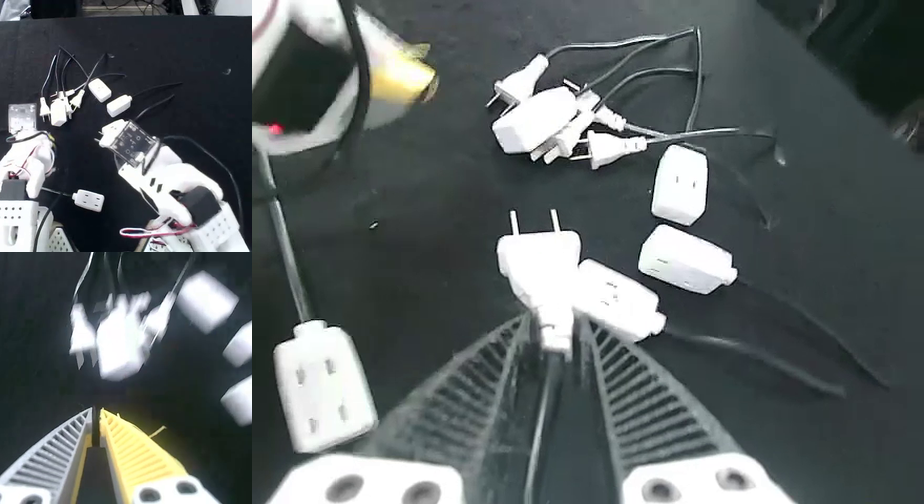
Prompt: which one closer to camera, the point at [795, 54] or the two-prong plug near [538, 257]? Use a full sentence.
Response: Of the point at [795, 54] and the two-prong plug near [538, 257], the shallower in depth is the two-prong plug near [538, 257].

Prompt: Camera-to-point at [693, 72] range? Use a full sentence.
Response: Along the camera's viewing axis, the point at [693, 72] is 35 cm out.

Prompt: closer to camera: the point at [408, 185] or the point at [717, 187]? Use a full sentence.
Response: Comparing how far the point at [408, 185] and the point at [717, 187] are from the camera, the nearer is the point at [408, 185].

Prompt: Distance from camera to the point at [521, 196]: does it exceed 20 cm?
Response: yes

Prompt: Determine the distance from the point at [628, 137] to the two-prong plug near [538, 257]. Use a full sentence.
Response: The Euclidean distance from the point at [628, 137] to the two-prong plug near [538, 257] measures 21 cm.

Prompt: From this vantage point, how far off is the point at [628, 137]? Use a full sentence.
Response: The z-distance from the camera to the point at [628, 137] is 31 cm.

